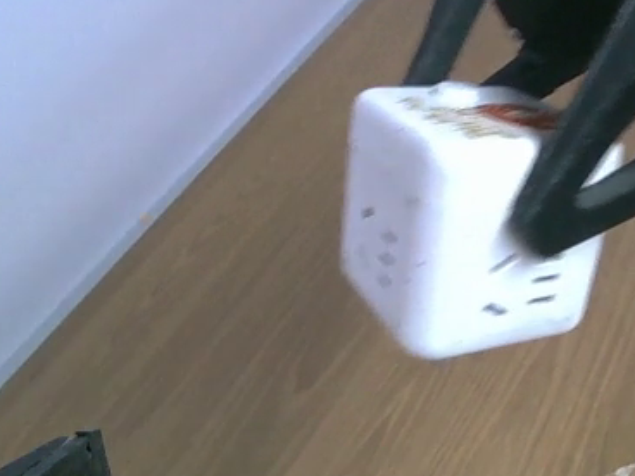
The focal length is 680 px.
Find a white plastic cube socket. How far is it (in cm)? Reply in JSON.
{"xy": [440, 156], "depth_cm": 15.0}
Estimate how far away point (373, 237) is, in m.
0.18
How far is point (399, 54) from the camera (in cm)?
69.5
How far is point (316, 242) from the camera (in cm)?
55.5
